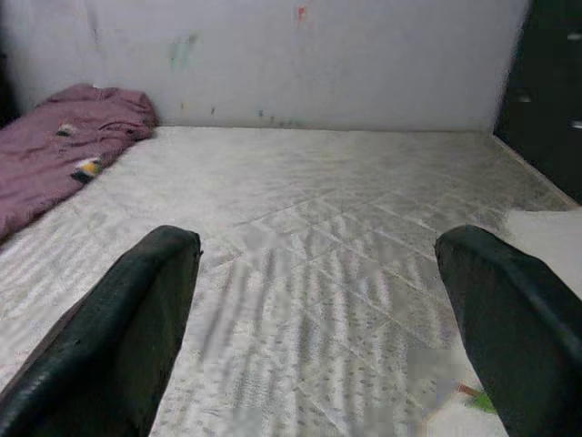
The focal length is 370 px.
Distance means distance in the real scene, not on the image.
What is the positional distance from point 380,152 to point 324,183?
289mm

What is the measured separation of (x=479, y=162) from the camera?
3.617 feet

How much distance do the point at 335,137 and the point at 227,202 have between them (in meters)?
0.55

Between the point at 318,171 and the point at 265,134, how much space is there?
14.29 inches

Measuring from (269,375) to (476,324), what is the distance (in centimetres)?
46.9

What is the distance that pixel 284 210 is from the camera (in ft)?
2.88

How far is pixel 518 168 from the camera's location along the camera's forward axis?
1063 mm

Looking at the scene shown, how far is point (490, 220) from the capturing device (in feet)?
2.75

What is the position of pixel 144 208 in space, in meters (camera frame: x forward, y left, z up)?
(0.898, 0.358, 0.019)

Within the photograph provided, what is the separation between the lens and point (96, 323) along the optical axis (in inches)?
2.34

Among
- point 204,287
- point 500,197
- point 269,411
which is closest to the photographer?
point 269,411

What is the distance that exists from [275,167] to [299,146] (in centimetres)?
18.1

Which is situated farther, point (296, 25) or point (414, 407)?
point (296, 25)

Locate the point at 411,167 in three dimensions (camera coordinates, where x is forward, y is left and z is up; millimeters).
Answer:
(1079, -351, 143)

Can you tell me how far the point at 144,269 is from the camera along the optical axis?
0.238 ft

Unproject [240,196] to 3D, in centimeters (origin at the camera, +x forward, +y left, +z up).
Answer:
(94.0, 12.9, 5.0)

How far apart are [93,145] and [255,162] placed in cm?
51.2

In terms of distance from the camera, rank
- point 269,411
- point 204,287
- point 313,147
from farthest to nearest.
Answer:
point 313,147, point 204,287, point 269,411

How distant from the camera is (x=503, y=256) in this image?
7.9 centimetres

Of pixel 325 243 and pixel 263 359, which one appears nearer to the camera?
pixel 263 359

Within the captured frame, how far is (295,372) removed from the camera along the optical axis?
1.672 feet

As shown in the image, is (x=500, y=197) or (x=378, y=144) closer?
(x=500, y=197)

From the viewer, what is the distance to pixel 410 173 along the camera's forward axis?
1.04 m
